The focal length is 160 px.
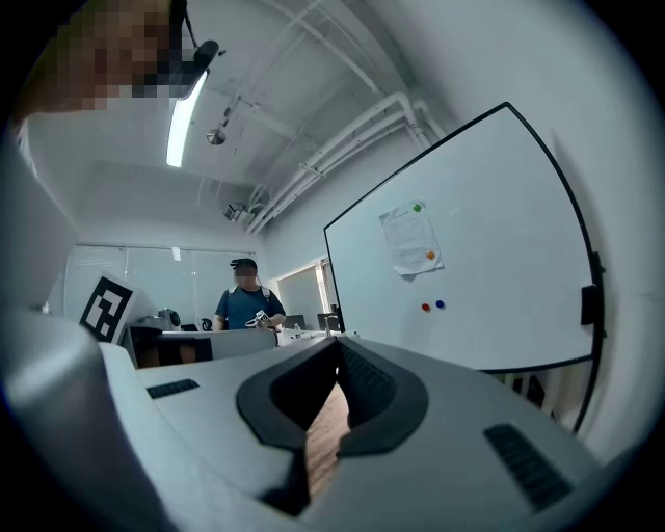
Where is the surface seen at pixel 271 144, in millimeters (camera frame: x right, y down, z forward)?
(-1017, -1875, 2032)

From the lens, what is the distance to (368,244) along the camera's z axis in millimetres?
793

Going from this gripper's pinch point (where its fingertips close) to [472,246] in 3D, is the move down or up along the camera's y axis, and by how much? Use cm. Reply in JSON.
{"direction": "up", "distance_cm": 11.0}

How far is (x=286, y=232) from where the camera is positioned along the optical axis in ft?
8.908

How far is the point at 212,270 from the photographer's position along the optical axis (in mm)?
2283

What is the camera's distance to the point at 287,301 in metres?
2.812

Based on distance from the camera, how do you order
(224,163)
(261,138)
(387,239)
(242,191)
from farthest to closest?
(242,191), (224,163), (261,138), (387,239)

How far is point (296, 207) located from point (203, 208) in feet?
6.075

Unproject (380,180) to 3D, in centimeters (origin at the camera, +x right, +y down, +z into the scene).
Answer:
(48.7, -91.3, 156.8)

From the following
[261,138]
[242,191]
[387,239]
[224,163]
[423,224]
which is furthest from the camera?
[242,191]

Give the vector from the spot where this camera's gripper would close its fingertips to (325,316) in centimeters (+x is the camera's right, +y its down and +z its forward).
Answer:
(-11.4, 55.8, 165.8)

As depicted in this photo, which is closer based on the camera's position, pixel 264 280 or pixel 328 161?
pixel 328 161

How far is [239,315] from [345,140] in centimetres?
211.9

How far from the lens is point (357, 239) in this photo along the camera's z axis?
2.786ft

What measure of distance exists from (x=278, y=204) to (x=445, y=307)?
2.527m

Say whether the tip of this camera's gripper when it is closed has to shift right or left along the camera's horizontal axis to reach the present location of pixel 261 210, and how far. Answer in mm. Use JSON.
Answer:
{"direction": "left", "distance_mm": 1263}

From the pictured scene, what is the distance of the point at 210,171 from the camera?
2133mm

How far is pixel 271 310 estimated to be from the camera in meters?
1.328

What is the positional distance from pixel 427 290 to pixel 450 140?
0.595 meters

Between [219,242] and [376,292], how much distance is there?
2.957 metres

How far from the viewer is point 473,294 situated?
1.408 feet

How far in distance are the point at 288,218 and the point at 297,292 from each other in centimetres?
130.7

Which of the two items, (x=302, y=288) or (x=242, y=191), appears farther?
(x=242, y=191)

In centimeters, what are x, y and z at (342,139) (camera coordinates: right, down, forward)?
(6.6, -133.8, 143.9)

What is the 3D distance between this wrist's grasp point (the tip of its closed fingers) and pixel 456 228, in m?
0.589

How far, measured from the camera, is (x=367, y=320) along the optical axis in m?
0.815

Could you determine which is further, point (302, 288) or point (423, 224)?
point (302, 288)
